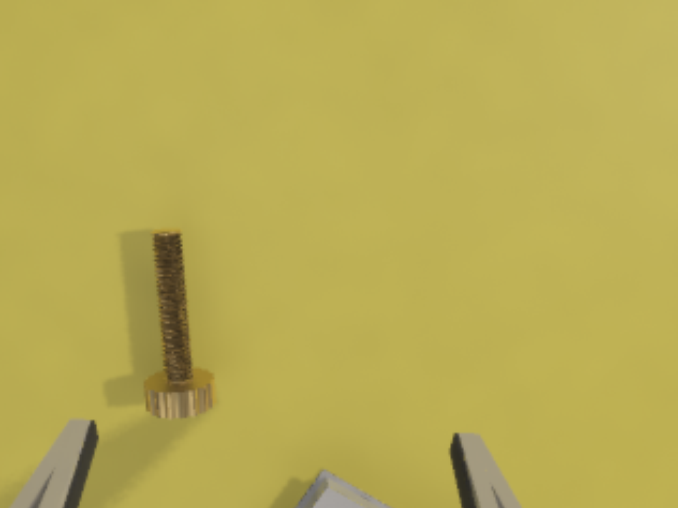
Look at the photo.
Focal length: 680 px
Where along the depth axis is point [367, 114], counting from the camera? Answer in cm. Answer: Approx. 18.3 centimetres.
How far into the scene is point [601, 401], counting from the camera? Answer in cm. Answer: Approx. 21.0 centimetres.
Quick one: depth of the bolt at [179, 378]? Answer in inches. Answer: Approx. 6.9 inches.
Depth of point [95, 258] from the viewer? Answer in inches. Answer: Approx. 7.1 inches.
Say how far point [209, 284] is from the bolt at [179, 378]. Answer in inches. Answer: Approx. 1.1 inches.
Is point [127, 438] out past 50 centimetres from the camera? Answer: No.
